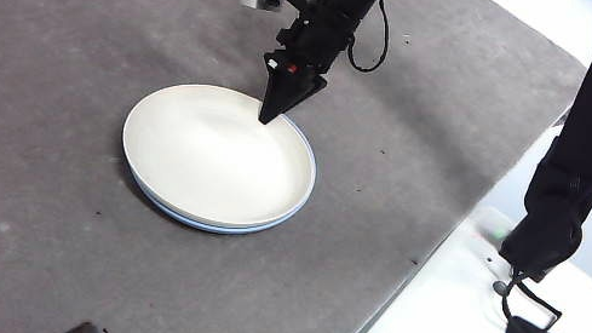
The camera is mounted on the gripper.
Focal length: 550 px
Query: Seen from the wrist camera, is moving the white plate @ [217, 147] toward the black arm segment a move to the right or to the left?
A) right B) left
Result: A
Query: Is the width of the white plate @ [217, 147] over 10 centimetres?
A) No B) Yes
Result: B
